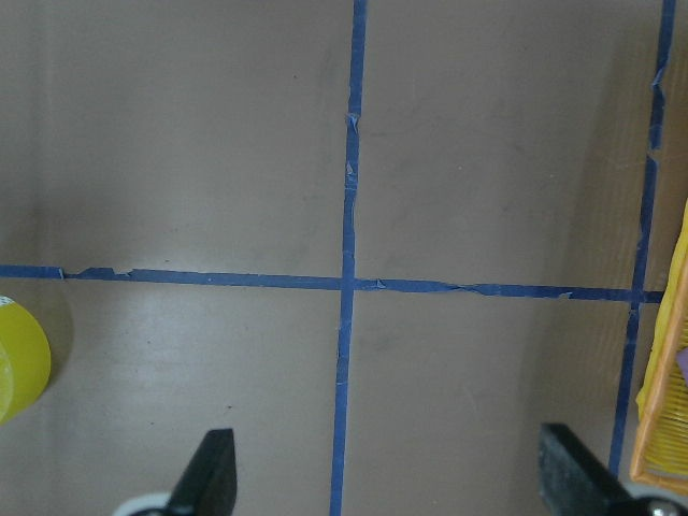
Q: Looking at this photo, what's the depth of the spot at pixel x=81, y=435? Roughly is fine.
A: approx. 16 in
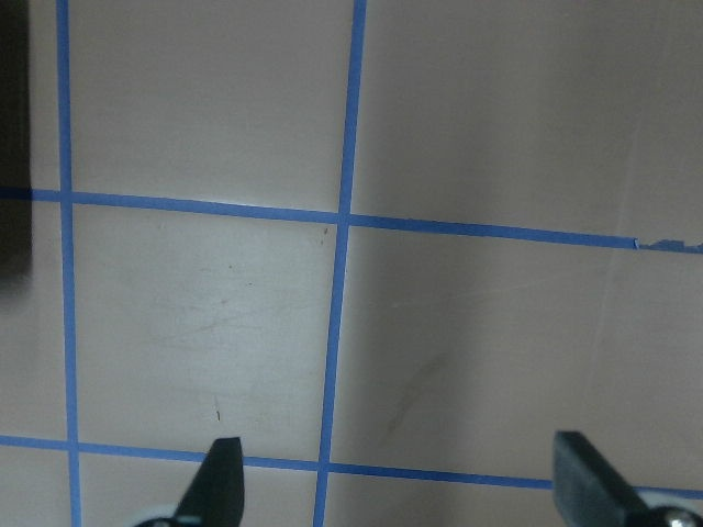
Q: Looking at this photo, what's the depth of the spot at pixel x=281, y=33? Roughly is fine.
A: approx. 16 in
